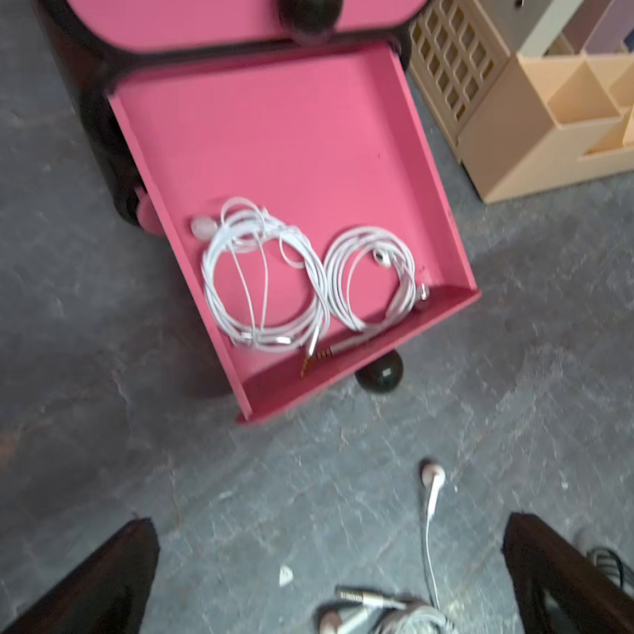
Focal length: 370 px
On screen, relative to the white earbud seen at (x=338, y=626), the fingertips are higher.
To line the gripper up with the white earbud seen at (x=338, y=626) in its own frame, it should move 0.3 cm to the right and 14.4 cm down.
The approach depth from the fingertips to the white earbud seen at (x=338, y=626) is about 5.0 cm.
